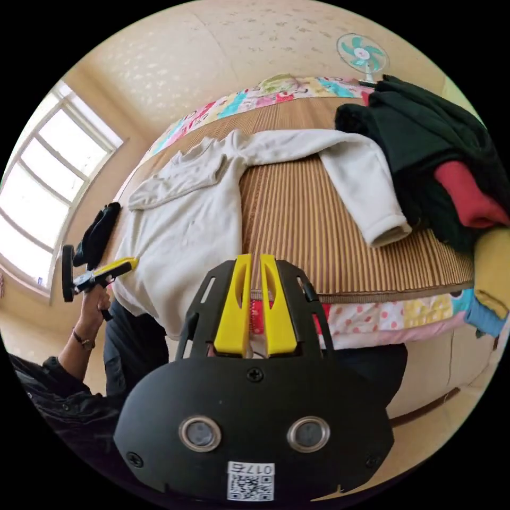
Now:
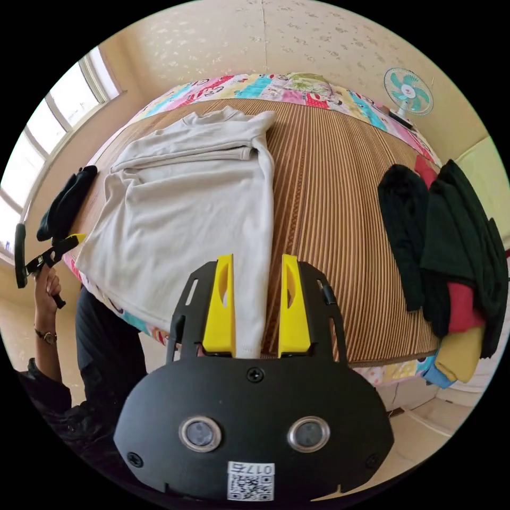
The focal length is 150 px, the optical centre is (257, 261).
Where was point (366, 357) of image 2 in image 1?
[363, 301]
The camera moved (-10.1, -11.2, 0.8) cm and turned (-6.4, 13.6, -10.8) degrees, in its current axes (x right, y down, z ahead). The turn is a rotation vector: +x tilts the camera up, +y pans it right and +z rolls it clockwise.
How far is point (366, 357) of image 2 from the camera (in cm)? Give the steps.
In image 1: (363, 301)
Lens distortion: too large to triangulate
Depth: about 18.3 cm
